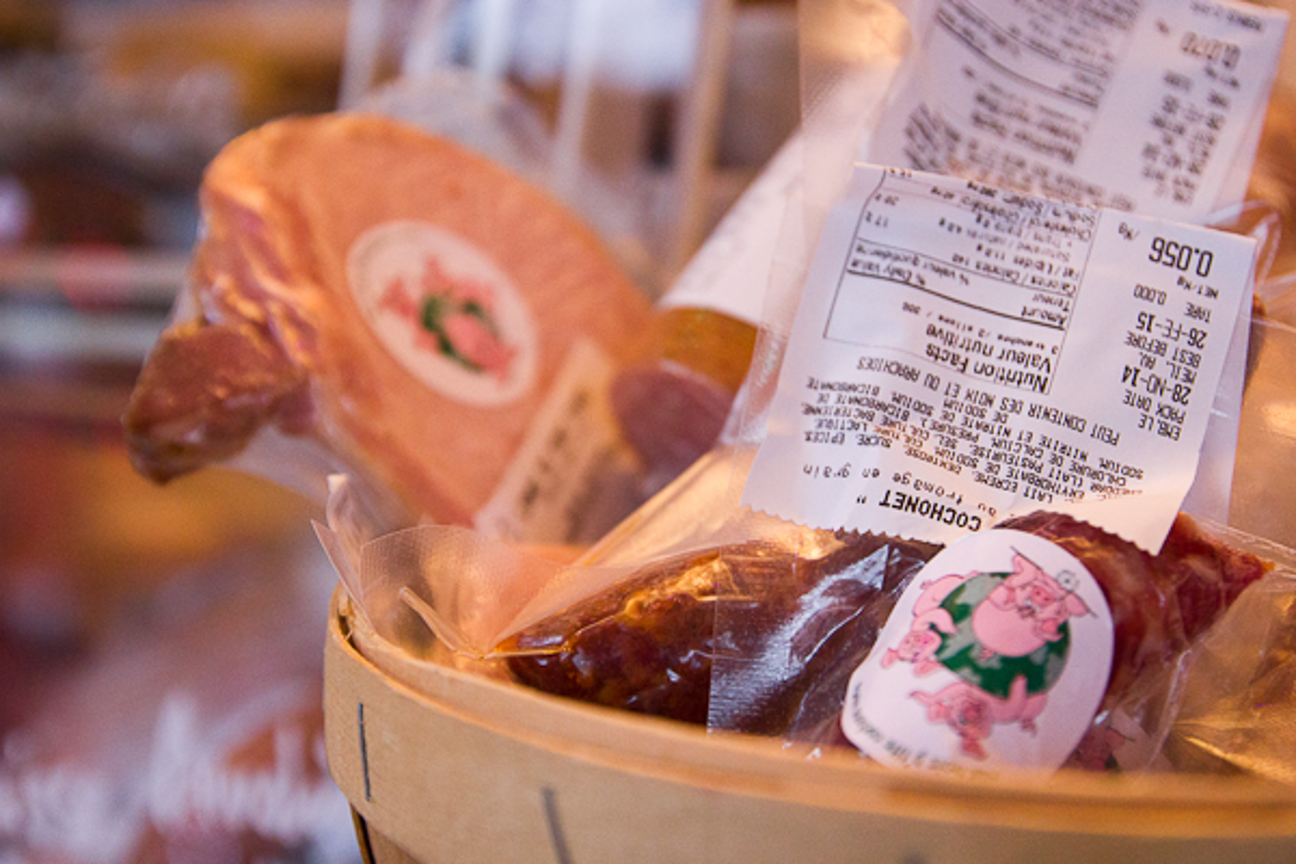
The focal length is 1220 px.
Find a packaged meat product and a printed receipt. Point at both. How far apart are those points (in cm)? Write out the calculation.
Packaged meat product: at (841, 623), depth ≈ 19.5 cm
Printed receipt: at (999, 361), depth ≈ 20.0 cm
Gap in the image plane ≈ 5.0 cm
Depth gap = 20.0 − 19.5 = 0.5 cm
Total distance = √(gap in the image plane² + depth gap²) = √(5.0² + 0.5²) = 5.0 cm
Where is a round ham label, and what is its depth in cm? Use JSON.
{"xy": [986, 659], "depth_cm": 16.5}
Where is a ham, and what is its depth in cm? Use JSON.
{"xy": [376, 309], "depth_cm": 30.1}
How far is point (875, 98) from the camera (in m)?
0.231
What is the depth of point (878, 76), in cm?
23.1
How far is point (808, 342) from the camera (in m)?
0.207
